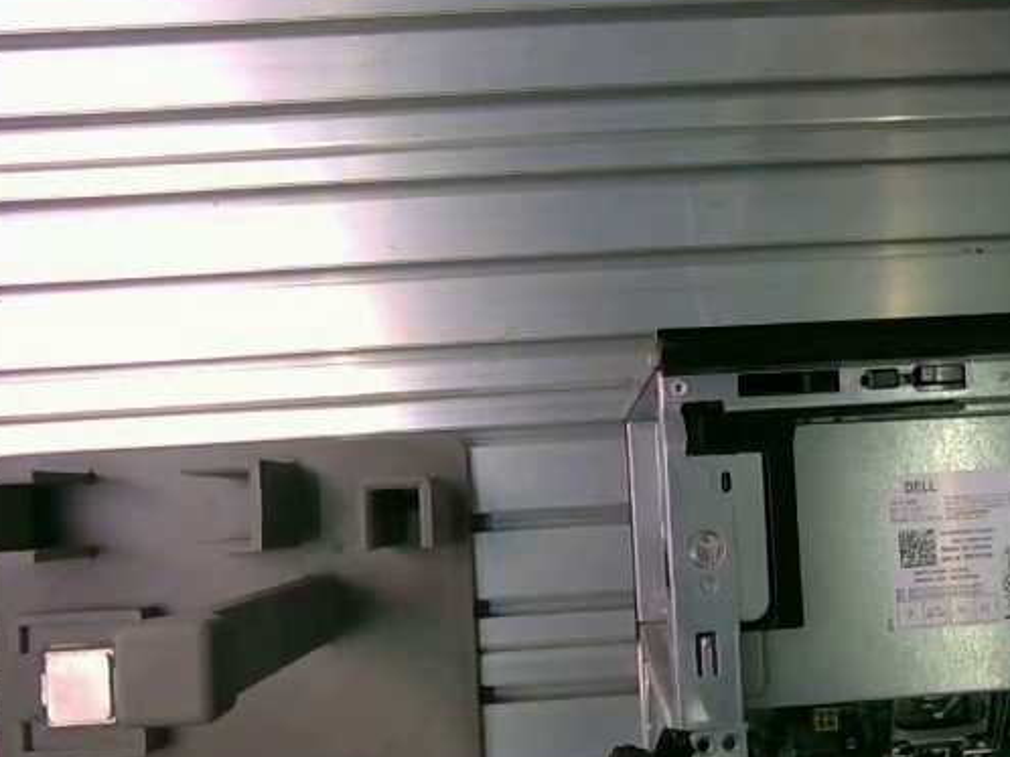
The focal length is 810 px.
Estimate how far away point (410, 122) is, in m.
0.382
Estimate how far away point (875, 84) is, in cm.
38.6
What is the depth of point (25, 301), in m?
0.378
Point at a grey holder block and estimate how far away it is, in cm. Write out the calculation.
Location: (280, 488)
Edges: (248, 465), (261, 551)
Span in pixels = sqrt((261 - 248)^2 + (551 - 465)^2) = 87 px
True span ≈ 3.6 cm
Depth = focal length * true span / span in pixels = 810 * 3.6 / 87 = 33.5 cm
